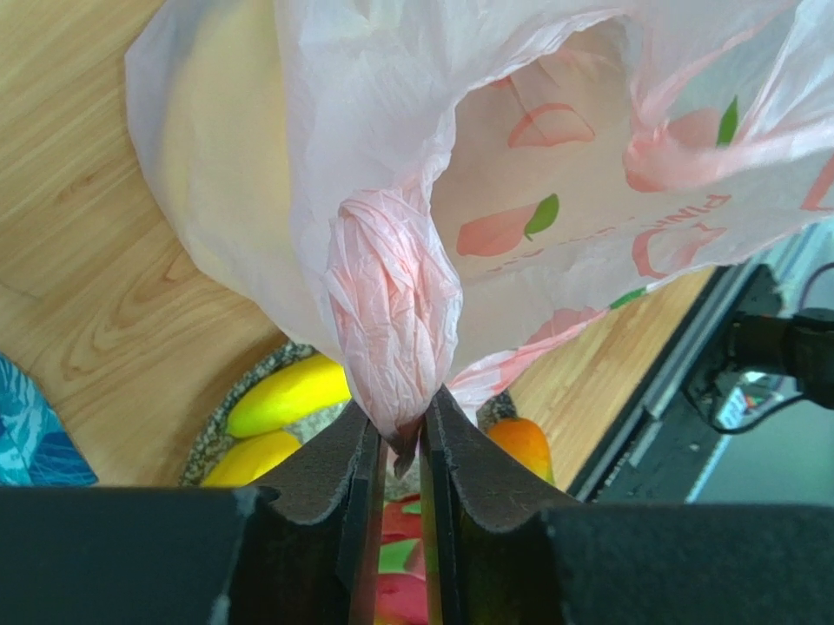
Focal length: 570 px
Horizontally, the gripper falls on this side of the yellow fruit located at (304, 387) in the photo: right
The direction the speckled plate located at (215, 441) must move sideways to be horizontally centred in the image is right.
